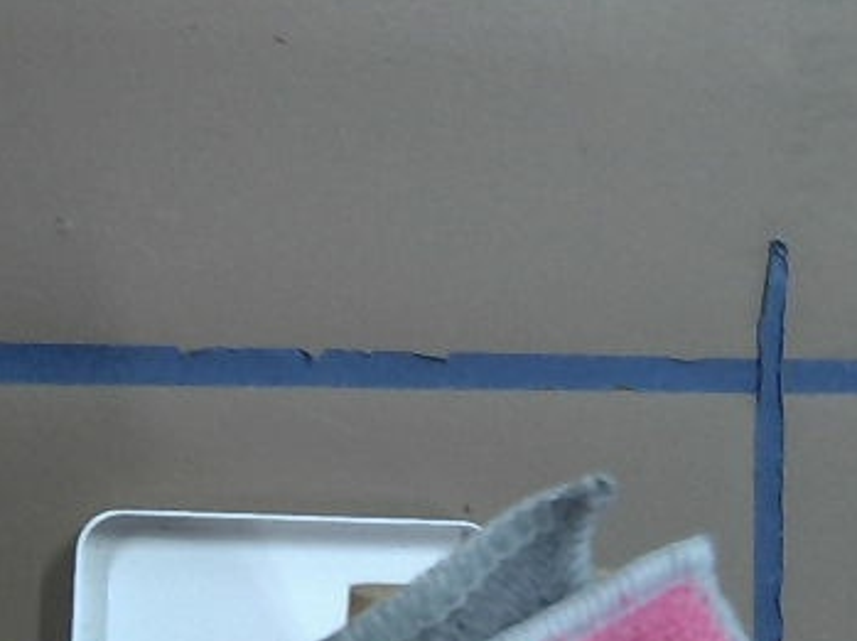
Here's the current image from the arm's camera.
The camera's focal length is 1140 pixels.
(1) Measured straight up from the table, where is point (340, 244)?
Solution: about 0.0 cm
